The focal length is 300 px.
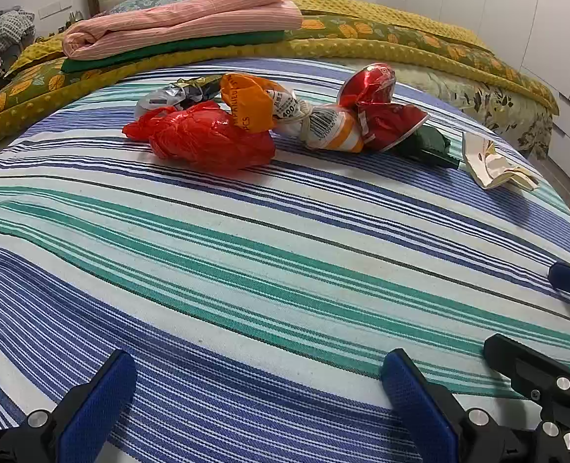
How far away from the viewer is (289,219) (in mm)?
164

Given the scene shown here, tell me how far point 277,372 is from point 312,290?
42 mm

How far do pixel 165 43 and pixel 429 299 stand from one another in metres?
0.429

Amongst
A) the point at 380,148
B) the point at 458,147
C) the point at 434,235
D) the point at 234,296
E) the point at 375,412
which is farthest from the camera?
the point at 458,147

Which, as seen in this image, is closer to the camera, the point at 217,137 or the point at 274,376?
the point at 274,376

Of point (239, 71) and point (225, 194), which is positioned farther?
point (239, 71)

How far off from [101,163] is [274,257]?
0.158 metres

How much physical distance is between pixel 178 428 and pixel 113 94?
371 mm

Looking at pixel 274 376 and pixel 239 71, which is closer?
pixel 274 376

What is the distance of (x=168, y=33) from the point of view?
0.318m

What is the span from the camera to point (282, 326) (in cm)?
12.1

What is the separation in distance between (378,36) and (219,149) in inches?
20.02

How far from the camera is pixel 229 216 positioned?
163 mm

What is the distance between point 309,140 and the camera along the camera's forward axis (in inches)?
7.63

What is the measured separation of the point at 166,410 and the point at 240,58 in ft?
1.474

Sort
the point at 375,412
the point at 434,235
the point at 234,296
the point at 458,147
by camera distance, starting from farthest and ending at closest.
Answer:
the point at 458,147 > the point at 434,235 > the point at 234,296 > the point at 375,412

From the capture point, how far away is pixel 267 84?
164 millimetres

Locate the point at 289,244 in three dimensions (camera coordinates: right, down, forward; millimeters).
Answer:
(2, 6, 152)

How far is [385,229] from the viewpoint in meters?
0.166

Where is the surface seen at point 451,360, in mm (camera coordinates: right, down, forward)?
(77, 55, 114)

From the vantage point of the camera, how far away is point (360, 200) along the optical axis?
18.1 cm

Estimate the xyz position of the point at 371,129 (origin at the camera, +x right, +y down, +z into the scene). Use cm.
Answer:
(5.8, -6.8, 18.8)

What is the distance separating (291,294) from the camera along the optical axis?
13.2 centimetres
